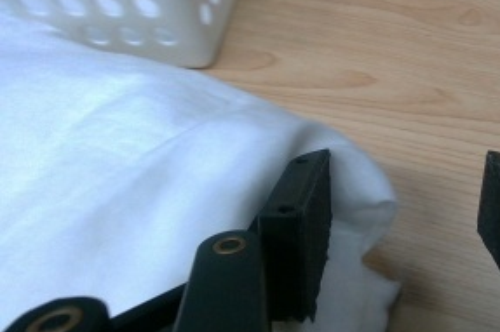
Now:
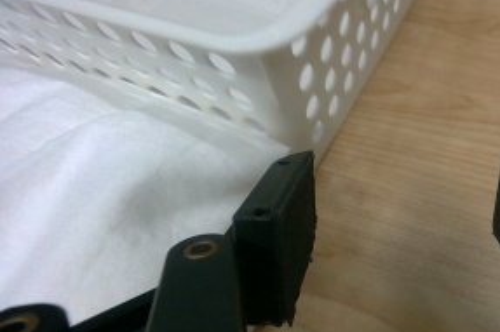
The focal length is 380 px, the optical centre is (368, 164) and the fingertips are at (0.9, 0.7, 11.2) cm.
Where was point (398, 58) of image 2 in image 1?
[362, 48]
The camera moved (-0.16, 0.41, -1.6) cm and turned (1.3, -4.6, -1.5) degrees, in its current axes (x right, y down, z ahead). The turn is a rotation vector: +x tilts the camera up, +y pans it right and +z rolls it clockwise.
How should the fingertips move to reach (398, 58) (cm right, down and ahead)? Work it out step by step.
In image 1: (362, 48)
Lens distortion: small
Without the rotation = (362, 48) rotated by (-1.3, 4.6, 1.5) degrees = (395, 57)
Disparity in x = 395 - 398 = -3 px, too small to triangulate
Depth ~ 20.8 cm
Right of the camera = (x - centre x) * depth / focal length = (398 - 368) * 20.8 / 380 = 1.6 cm
Down from the camera = (y - centre y) * depth / focal length = (58 - 164) * 20.8 / 380 = -5.8 cm
From the fingertips = (right, down, depth) - fingertips = (1.6, -5.8, 20.8) - (0.9, 0.7, 11.2) = (0.7, -6.5, 9.6) cm
If I closed now, would that point be between the fingertips? no
